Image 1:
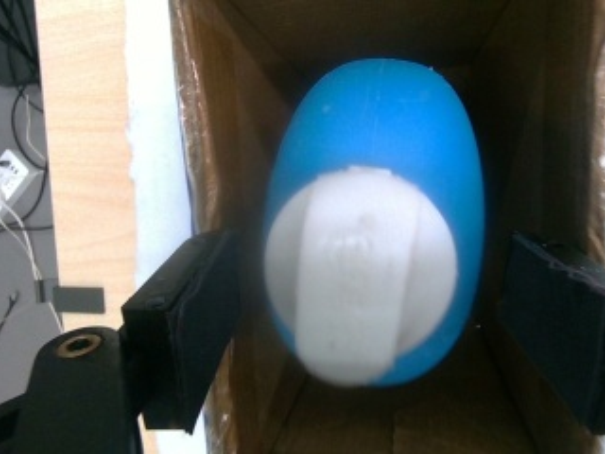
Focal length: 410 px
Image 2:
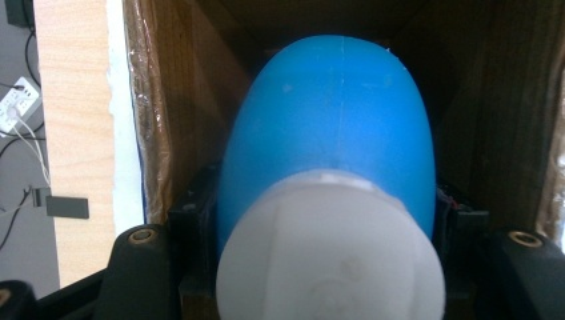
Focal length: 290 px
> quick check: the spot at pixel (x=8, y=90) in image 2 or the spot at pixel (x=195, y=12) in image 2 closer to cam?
In the depth comparison of the spot at pixel (x=8, y=90) in image 2 and the spot at pixel (x=195, y=12) in image 2, the closer one is the spot at pixel (x=195, y=12) in image 2.
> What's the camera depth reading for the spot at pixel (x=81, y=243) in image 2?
The spot at pixel (x=81, y=243) in image 2 appears at a camera distance of 0.292m.
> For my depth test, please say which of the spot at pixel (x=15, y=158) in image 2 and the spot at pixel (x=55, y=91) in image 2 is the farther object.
Depth comparison of the spot at pixel (x=15, y=158) in image 2 and the spot at pixel (x=55, y=91) in image 2: the farther is the spot at pixel (x=15, y=158) in image 2.
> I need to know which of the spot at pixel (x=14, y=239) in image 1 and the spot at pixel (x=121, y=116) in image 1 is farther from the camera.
From the camera's viewpoint, the farther of the spot at pixel (x=14, y=239) in image 1 and the spot at pixel (x=121, y=116) in image 1 is the spot at pixel (x=14, y=239) in image 1.
